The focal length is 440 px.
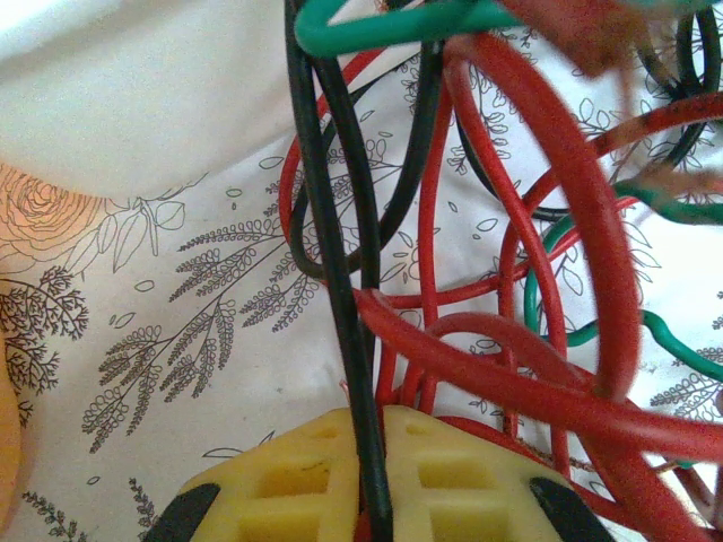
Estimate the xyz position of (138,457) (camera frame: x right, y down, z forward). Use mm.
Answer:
(-56, 46, 107)

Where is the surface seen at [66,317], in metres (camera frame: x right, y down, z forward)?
(-0.081, 0.013, 0.118)

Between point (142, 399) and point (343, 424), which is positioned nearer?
point (343, 424)

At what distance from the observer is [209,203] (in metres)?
0.121

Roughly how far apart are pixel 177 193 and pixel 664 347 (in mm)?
127

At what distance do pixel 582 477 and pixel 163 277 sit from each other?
0.366ft

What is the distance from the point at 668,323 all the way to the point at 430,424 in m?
0.060

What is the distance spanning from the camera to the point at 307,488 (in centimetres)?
7.3

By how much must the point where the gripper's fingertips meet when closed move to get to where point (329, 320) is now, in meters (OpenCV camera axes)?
(-0.011, -0.022, 0.015)

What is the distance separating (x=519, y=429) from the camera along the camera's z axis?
0.096 meters

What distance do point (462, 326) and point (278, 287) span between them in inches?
1.98

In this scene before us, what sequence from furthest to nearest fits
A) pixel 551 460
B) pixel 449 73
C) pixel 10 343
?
1. pixel 10 343
2. pixel 551 460
3. pixel 449 73

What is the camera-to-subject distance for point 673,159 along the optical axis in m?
0.104

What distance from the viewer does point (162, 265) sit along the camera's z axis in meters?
0.118

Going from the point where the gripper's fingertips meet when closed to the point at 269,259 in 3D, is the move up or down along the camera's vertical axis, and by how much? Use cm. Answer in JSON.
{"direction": "up", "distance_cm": 3.8}

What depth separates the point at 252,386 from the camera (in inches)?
4.22

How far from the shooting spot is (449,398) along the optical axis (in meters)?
0.100

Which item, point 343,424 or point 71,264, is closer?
point 343,424

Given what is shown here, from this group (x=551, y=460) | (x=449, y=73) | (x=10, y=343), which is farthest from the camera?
(x=10, y=343)

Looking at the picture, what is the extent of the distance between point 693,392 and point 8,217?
185 mm

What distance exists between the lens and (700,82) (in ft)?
0.353

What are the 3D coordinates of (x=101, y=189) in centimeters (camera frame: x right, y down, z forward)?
(-6.8, -2.1, 11.3)

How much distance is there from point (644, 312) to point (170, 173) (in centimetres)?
12.2

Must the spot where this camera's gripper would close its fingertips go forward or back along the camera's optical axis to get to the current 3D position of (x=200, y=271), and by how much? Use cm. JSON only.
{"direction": "forward", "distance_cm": 2.3}

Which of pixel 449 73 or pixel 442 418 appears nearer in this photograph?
pixel 449 73

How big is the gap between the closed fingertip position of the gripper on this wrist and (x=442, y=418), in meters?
0.016

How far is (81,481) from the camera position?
107mm
